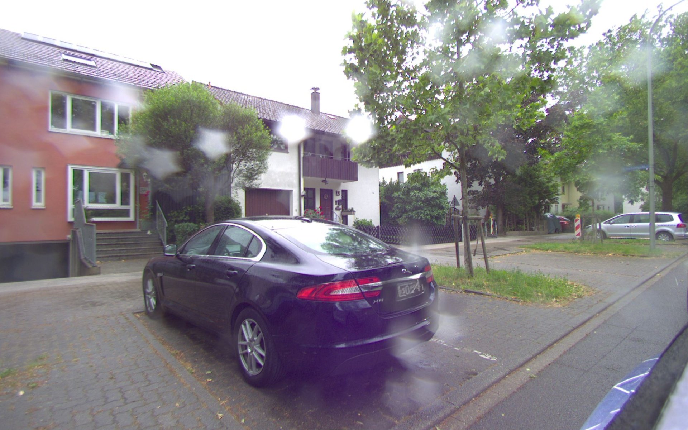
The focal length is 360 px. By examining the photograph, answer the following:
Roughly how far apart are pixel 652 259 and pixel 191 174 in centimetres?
1519

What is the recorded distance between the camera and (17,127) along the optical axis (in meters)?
12.7

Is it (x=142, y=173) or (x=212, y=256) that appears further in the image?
(x=142, y=173)

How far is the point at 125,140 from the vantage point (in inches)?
421

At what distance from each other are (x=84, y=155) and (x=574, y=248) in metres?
19.9

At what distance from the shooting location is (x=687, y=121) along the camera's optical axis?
26217 mm

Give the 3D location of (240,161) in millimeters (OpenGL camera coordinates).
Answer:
(-3516, 1710, -12720)

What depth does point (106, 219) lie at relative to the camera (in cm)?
1417

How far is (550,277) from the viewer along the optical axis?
24.1 feet

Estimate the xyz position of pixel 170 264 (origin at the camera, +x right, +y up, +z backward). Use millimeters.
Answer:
(-2234, -682, -4707)

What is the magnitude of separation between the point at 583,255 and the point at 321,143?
13.3 metres

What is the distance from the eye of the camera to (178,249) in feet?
15.1

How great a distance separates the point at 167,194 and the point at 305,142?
320 inches

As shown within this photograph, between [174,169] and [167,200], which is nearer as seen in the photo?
[174,169]

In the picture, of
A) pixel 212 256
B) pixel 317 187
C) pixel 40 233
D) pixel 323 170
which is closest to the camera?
pixel 212 256

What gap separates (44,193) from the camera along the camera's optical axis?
13133 mm

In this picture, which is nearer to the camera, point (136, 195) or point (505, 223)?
point (136, 195)

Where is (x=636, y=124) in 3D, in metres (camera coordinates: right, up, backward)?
(19.44, 5.42, -23.26)

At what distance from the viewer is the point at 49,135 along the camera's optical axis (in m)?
13.2

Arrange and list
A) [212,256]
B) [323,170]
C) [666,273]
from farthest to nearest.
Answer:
[323,170] → [666,273] → [212,256]

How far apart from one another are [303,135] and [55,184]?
10930 millimetres

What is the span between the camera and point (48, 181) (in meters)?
13.2

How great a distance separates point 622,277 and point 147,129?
12828 millimetres
